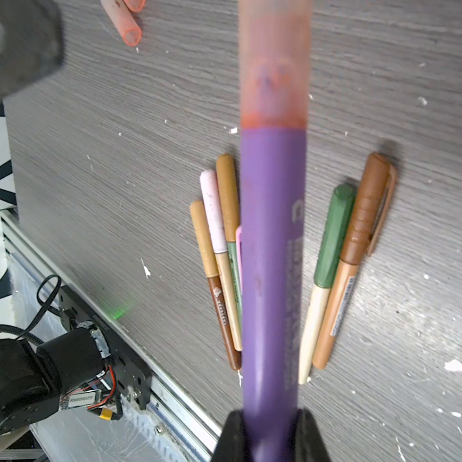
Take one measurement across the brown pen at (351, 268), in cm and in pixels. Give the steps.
Real size ≈ 13.5 cm
Edges: (321, 368), (385, 158)
Size in pixels = √((385 − 321)² + (368 − 158)²) = 220 px
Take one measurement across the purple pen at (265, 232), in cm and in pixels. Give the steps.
Real size ≈ 1.3 cm
Edges: (243, 232), (303, 232)
Size in pixels = 303 − 243 = 60 px
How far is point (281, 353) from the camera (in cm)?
7.5
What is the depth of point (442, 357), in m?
0.178
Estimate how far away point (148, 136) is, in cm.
28.4
